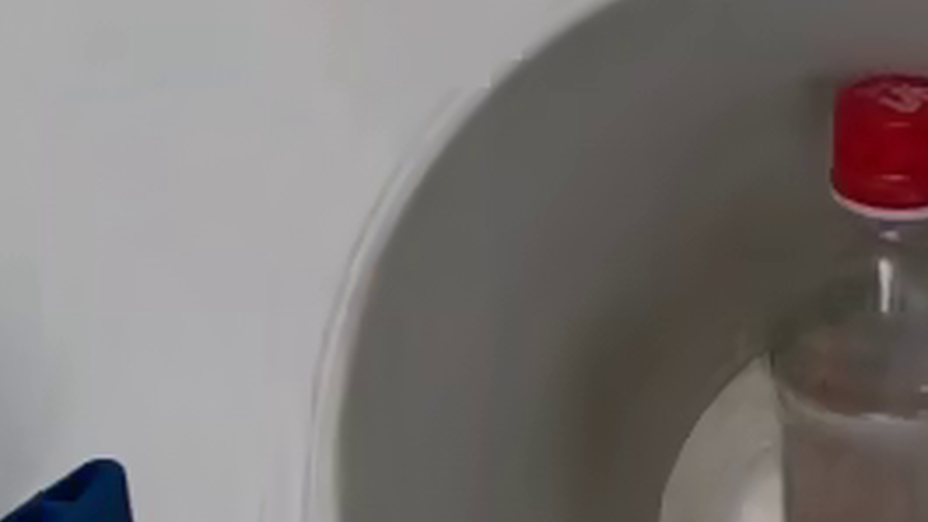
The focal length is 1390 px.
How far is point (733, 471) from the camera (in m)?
0.465
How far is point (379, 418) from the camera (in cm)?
27.9
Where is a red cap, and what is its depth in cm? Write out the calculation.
Pixel: (887, 138)
Edge pixels: (898, 75), (898, 211)
Apparent size = 211 − 75 = 136 px
Actual size ≈ 3.2 cm
Depth = focal length × actual size ÷ apparent size = 1390 × 3.2 ÷ 136 = 32.7 cm
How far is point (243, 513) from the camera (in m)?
0.501
